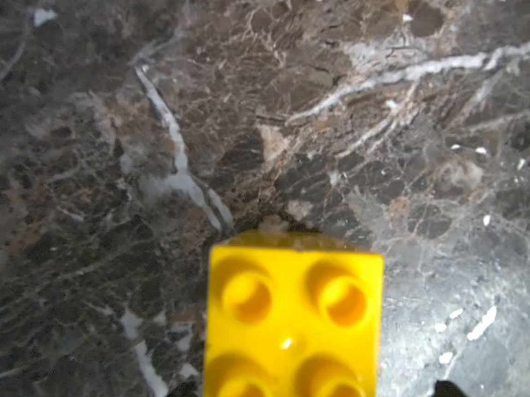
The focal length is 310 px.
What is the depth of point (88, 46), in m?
0.125
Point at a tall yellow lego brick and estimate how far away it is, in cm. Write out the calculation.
Pixel: (294, 292)
Opposite edges: (207, 331), (378, 340)
Span in pixels = sqrt((378 - 207)^2 + (340 - 331)^2) = 171 px
Physical span ≈ 3.1 cm
Depth = focal length * physical span / span in pixels = 310 * 3.1 / 171 = 5.6 cm
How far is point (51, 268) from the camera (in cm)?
12.4
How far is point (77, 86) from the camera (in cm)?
12.4
